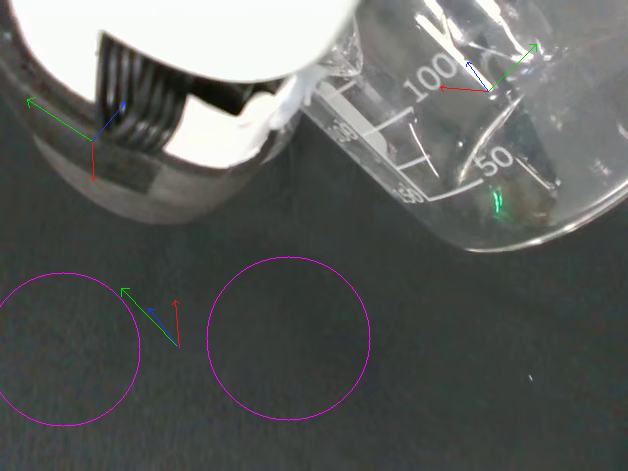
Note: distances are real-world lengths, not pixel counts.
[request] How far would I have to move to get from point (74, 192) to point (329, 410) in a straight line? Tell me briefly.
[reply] Straight line: 142 mm.
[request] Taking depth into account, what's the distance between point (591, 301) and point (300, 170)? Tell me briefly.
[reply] Roughly 148 mm.
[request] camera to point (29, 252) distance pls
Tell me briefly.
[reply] About 247 mm from the camera.
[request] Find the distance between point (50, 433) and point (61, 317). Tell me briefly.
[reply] Roughly 46 mm.
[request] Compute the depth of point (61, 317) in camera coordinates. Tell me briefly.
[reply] Looks like 247 mm.
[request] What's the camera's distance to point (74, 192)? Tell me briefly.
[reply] Looks like 251 mm.
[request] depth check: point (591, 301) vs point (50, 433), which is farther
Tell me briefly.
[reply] Point (591, 301) is further.
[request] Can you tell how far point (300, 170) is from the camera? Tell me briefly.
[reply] Approximately 266 mm.
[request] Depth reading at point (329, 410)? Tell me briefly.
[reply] Its depth is about 259 mm.
